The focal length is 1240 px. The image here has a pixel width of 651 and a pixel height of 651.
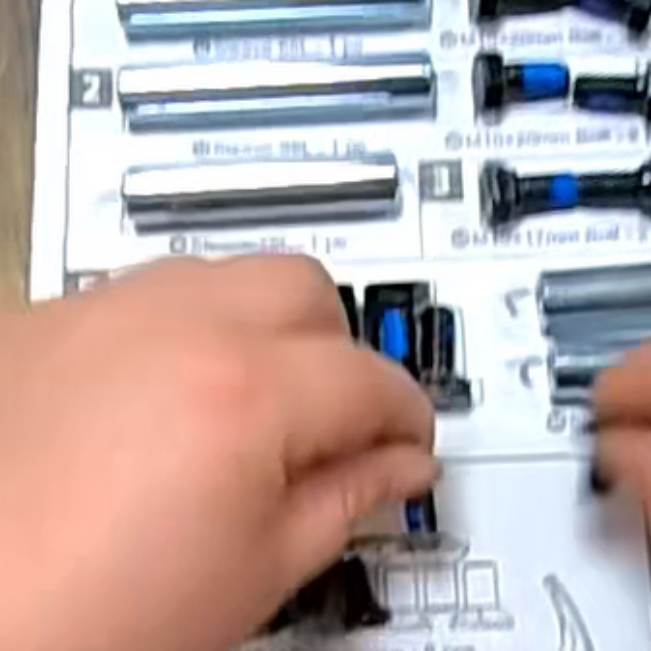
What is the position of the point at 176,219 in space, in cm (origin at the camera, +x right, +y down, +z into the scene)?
(-4.2, -3.0, 34.8)

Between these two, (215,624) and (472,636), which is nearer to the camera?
(215,624)

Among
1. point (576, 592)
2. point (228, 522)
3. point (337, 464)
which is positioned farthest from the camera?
point (576, 592)

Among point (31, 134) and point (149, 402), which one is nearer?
point (149, 402)

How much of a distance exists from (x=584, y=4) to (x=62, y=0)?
153 millimetres

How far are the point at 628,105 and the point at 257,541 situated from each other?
17.5cm

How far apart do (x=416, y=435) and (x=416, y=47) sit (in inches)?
5.12

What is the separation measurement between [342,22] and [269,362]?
155 millimetres

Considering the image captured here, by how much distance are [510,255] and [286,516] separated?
0.410ft

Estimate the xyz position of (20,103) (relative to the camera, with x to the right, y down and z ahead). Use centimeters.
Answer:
(-8.9, -6.5, 36.1)

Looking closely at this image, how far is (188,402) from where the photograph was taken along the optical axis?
0.751 feet

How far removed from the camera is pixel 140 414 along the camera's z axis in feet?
0.753

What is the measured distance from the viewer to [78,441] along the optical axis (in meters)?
0.229

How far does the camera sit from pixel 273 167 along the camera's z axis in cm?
35.1

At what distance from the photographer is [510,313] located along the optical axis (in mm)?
341

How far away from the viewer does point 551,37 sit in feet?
1.163

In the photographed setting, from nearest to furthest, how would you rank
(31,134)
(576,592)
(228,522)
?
(228,522)
(576,592)
(31,134)

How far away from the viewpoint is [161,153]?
1.161 ft

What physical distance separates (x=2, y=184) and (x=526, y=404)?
6.33 inches

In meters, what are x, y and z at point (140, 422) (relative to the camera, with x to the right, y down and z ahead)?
(-0.034, 0.017, 0.228)

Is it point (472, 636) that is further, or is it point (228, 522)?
point (472, 636)

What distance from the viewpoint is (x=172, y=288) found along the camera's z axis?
0.819ft

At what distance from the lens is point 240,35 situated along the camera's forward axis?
36.0cm
